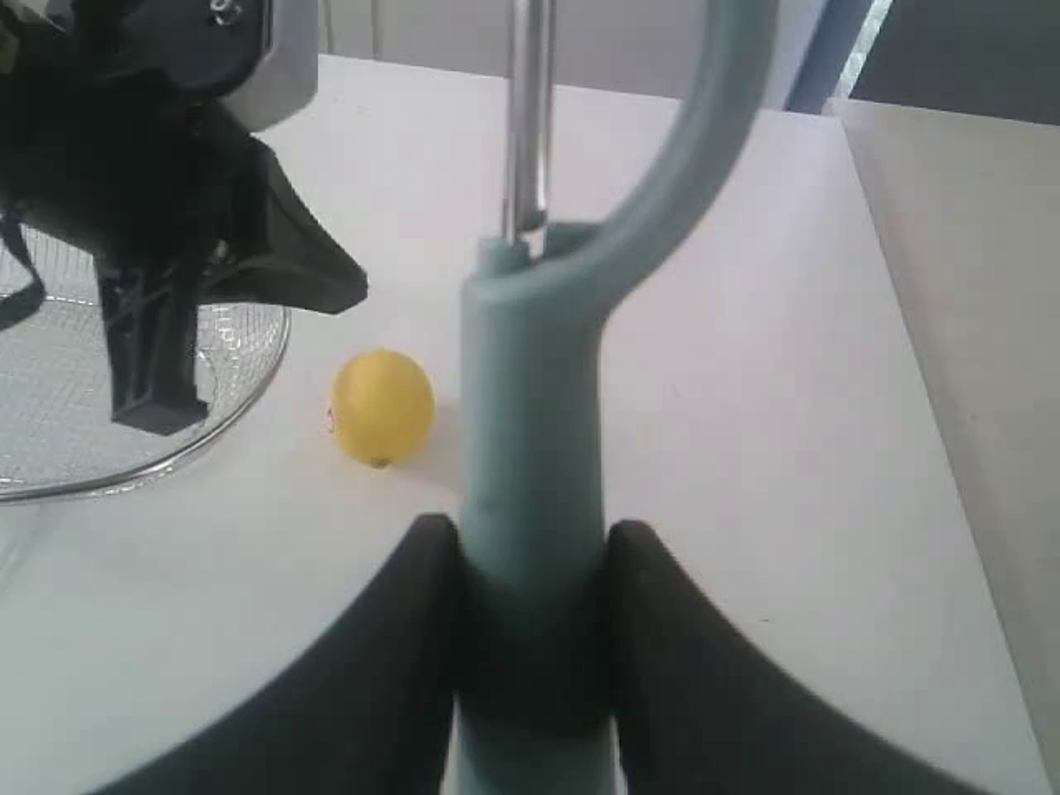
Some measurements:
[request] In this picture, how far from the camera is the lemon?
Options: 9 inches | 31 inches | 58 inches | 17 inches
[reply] 17 inches
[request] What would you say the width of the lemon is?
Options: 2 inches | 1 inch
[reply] 2 inches
